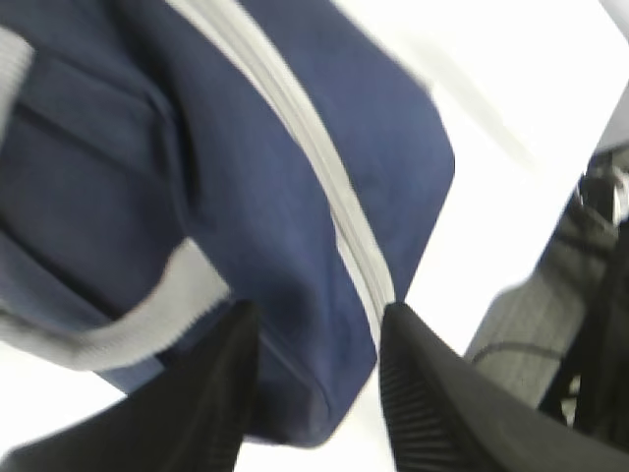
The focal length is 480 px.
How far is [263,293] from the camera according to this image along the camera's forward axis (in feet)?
0.494

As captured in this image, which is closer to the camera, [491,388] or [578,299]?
[491,388]

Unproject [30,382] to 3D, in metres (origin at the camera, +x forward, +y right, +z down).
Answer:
(0.298, -0.174, 0.099)

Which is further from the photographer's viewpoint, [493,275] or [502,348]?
[502,348]

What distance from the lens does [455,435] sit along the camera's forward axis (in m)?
0.067

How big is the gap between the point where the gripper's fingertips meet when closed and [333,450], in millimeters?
287

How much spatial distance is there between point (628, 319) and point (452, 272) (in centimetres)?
20.4

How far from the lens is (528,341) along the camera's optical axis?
1.467 metres

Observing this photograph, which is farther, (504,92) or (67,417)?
(504,92)

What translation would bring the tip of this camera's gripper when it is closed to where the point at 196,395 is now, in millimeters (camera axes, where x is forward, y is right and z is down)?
(-47, -20, -5)

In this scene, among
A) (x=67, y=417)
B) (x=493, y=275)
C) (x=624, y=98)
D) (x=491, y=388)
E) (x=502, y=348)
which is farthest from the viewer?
(x=502, y=348)

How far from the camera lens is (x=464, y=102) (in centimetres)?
49.7

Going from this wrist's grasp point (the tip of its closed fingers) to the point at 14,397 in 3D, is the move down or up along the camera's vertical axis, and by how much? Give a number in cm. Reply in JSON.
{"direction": "down", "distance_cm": 7.5}

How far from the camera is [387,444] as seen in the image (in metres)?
0.389

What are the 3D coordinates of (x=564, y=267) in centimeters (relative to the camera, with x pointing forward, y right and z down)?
(160.0, 82.0, 15.7)

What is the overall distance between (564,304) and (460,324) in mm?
1324

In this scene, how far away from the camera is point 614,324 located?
0.492 metres

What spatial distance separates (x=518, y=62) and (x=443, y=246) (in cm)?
24.7

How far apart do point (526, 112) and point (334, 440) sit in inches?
15.40

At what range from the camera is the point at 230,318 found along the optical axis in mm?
104

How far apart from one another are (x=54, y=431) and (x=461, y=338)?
1.055ft

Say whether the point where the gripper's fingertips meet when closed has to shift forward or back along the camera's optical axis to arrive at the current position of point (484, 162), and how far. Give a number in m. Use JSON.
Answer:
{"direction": "forward", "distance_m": 0.370}

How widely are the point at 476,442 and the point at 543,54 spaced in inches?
23.63

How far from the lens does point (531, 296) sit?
4.966 ft

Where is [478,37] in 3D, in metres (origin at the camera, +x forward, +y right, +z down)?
(0.526, 0.176, -0.197)

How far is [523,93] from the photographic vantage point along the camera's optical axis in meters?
0.536

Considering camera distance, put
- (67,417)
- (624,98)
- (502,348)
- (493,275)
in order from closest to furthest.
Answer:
(67,417)
(493,275)
(624,98)
(502,348)
